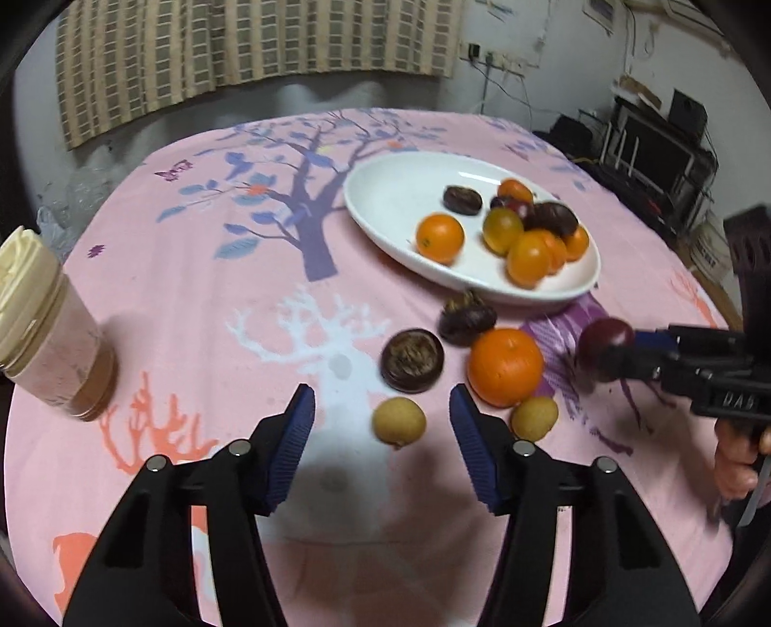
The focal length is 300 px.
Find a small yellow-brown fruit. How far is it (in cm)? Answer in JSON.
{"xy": [397, 418], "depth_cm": 13.7}
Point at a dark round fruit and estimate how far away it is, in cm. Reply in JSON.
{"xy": [603, 333], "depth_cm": 13.7}
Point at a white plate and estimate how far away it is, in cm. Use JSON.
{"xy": [392, 192], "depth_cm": 29.1}
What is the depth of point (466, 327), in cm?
17.0
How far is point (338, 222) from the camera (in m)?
0.259
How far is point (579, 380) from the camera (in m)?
0.177
